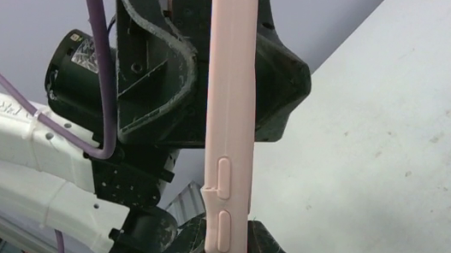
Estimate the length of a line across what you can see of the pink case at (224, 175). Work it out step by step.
True size ≈ 1.2 cm
Edge pixels: (204, 175), (250, 177)
Size in pixels = √((250 - 204)² + (177 - 175)²) = 46 px
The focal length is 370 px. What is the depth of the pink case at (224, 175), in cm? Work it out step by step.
Distance from the camera = focal length · true size / size in pixels = 370 · 1.2 / 46 = 9.7 cm
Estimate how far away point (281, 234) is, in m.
0.475
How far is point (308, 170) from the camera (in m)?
0.518
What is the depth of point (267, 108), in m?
0.176
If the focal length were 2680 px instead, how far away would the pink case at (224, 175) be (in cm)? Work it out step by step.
Distance from the camera = focal length · true size / size in pixels = 2680 · 1.2 / 46 = 69.9 cm
